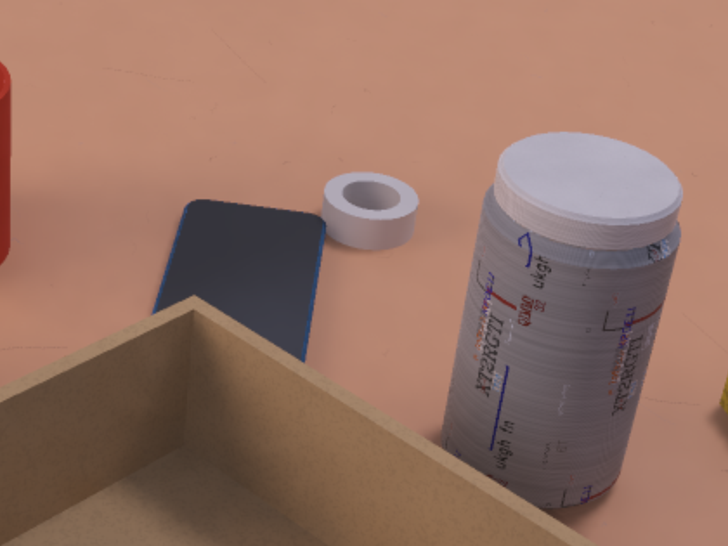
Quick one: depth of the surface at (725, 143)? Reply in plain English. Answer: In this image, the depth of the surface at (725, 143) is roughly 1059 mm.
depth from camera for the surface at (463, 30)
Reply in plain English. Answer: The camera's distance to the surface at (463, 30) comes out to 1162 mm.
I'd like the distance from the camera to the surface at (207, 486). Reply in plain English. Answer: Measured from the camera, the surface at (207, 486) is 713 mm away.
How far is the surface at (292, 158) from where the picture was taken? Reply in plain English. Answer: From the lens, the surface at (292, 158) is about 976 mm away.
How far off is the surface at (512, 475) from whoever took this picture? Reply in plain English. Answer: Along the camera's viewing axis, the surface at (512, 475) is 717 mm out.
